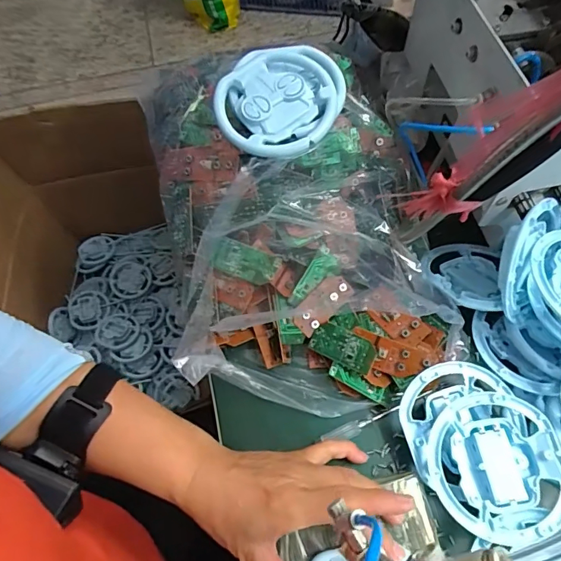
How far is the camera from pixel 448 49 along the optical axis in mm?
463

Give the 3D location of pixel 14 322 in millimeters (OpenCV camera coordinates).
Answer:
(-196, 31, 344)

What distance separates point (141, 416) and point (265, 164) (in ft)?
0.726

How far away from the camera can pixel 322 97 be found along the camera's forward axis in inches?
15.01

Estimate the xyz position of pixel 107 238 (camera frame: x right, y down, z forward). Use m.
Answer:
(-0.480, -0.117, 1.273)

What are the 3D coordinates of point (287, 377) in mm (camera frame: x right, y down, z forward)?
(7, 87, 404)

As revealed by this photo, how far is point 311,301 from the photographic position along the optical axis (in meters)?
0.404

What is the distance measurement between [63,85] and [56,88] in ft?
0.089

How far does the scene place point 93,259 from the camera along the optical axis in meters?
1.251

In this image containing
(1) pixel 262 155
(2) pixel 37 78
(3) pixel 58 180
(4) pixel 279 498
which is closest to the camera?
(4) pixel 279 498

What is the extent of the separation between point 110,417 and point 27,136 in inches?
32.11

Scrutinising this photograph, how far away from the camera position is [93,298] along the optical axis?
3.853ft

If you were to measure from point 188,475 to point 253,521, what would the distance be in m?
0.058

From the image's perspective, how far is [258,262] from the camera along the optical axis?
1.278 feet

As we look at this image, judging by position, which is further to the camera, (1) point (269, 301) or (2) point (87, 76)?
(2) point (87, 76)

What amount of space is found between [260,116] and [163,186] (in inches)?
4.71

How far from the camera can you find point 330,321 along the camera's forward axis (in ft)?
1.322

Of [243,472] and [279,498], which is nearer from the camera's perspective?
[279,498]

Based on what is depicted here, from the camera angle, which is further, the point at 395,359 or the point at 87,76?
the point at 87,76

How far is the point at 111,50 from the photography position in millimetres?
1650

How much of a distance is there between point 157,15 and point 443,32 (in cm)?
152.5

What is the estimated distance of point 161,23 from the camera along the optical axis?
170.4 cm

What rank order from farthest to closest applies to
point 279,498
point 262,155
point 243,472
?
point 262,155 → point 243,472 → point 279,498
